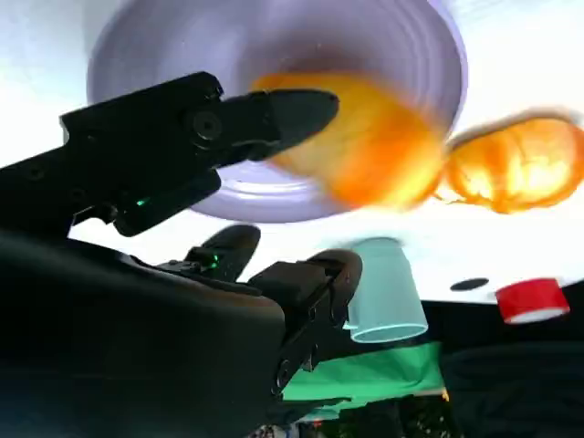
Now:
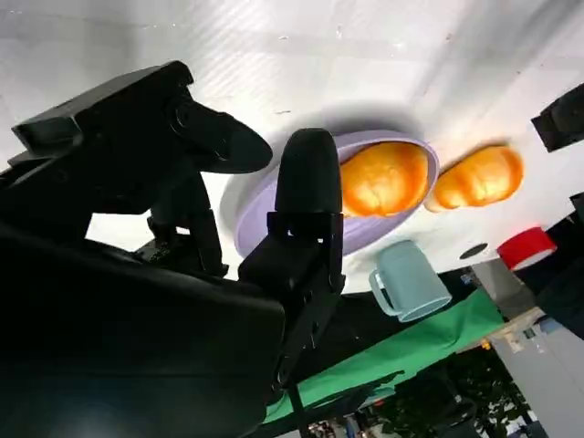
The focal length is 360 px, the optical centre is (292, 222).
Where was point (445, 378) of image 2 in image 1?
[395, 416]
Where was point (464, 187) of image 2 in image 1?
[494, 167]
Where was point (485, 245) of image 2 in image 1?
[486, 281]
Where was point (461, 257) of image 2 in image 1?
[452, 287]
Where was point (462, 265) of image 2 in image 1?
[451, 298]
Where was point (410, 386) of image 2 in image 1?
[356, 414]
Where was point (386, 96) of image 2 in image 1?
out of view
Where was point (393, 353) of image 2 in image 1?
[344, 376]
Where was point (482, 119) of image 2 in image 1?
[561, 53]
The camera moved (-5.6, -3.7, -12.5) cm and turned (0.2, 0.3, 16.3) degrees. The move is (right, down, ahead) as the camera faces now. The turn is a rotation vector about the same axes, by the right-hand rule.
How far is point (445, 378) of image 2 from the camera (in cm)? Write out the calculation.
Match in image 1: (395, 416)
Lens distortion: small
With the camera's turn undone = (395, 416) rotated by (-0.2, -0.3, -16.3) degrees = (444, 381)
Shift in y = 381 - 378 = 3 px, too small to triangulate
Depth by eye ≈ 190.5 cm
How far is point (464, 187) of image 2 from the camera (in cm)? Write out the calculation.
Match in image 1: (494, 167)
Lens distortion: small
With the camera's turn undone = (494, 167) rotated by (-0.2, -0.3, -16.3) degrees = (468, 114)
Shift in y = 114 - 187 = -73 px
Pixels from centre = 114 - 222 = -108 px
Depth = (focal length * move down - pixels from centre * move ahead) / shift = (360 * (-3.7) - (-108) * (-12.5)) / (-73) = (-1332 - 1350) / (-73) = -2682 / (-73) = 36.7 cm
